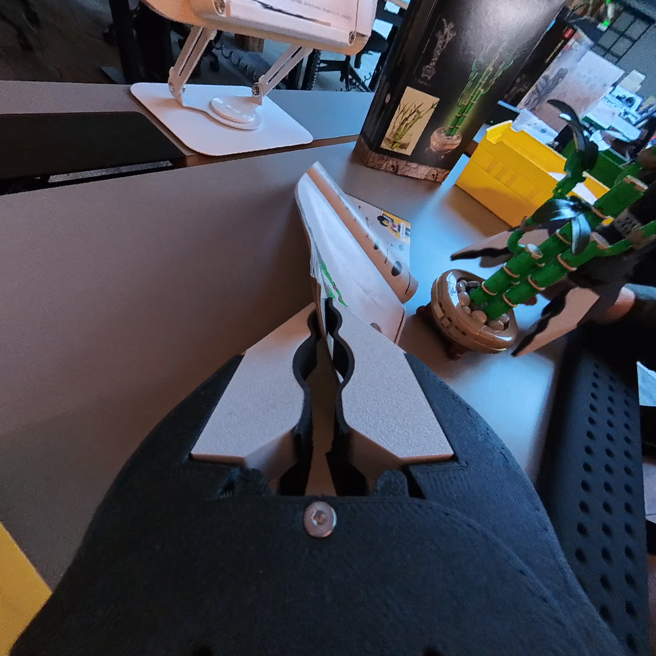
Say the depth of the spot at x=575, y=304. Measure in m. 0.278 metres.
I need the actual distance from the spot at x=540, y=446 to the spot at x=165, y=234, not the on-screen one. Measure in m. 0.430 metres.
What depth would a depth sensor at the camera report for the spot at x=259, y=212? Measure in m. 0.326 metres.
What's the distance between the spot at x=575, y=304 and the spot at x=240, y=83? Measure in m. 2.621 metres.
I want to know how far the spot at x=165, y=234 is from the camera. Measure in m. 0.264 metres.
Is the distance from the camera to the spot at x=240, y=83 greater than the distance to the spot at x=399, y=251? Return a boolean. True
